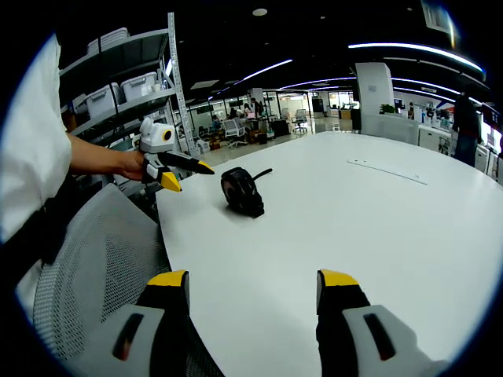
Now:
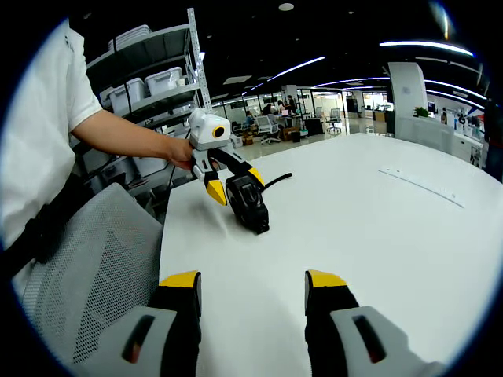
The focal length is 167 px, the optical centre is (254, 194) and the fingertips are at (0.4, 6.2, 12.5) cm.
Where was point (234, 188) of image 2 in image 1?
[233, 180]
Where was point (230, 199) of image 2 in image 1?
[227, 189]
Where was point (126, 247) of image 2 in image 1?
[131, 245]
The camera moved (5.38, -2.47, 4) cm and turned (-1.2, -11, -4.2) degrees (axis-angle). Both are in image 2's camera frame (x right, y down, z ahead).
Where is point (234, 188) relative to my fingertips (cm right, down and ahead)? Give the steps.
In image 1: (233, 180)
Lens distortion: small
Without the rotation = (233, 180) rotated by (1.2, 11, 4.2) degrees = (266, 176)
Parallax in x = 266 − 234 = 32 px
Pixels from centre = 266 − 254 = 12 px
Depth = (focal length × move right − pixels from centre × move ahead) ÷ parallax = (167 × 5.38 − 12 × 4) ÷ 32 = (898.46 − 48) ÷ 32 = 850.46 ÷ 32 = 26.6 cm
Right of the camera = (x − centre x) × depth ÷ focal length = (234 − 254) × 26.6 ÷ 167 = -3.2 cm
Down from the camera = (y − centre y) × depth ÷ focal length = (188 − 194) × 26.6 ÷ 167 = -1.0 cm
From the fingertips = (right, down, depth) − fingertips = (-3.2, -1.0, 26.6) − (0.4, 6.2, 12.5) = (-3.6, -7.2, 14.1) cm
Between the fingers? no
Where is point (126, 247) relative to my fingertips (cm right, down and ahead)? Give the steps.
In image 1: (131, 245)
Lens distortion: too large to triangulate
Estimated depth ≈ 21.9 cm
Right of the camera ≈ -22.7 cm
Down from the camera ≈ 9.5 cm
From the fingertips = (right, down, depth) − fingertips = (-22.7, 9.5, 21.9) − (0.4, 6.2, 12.5) = (-23.1, 3.3, 9.4) cm
Between the fingers? no
